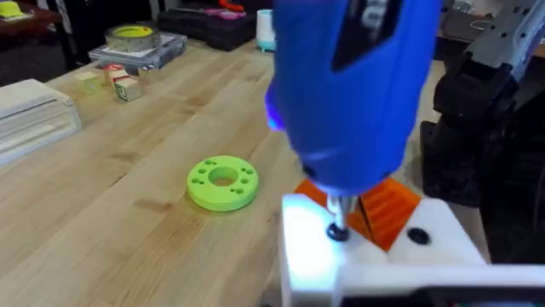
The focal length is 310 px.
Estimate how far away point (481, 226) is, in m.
0.378
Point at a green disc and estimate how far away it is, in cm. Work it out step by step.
Position in the image: (222, 178)
Edges: (187, 183), (257, 183)
Apparent size = 257 − 187 = 70 px
Actual size ≈ 8.5 cm
Distance = focal length × actual size ÷ apparent size = 310 × 8.5 ÷ 70 = 37.6 cm
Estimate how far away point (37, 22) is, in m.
1.241
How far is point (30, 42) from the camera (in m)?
3.058
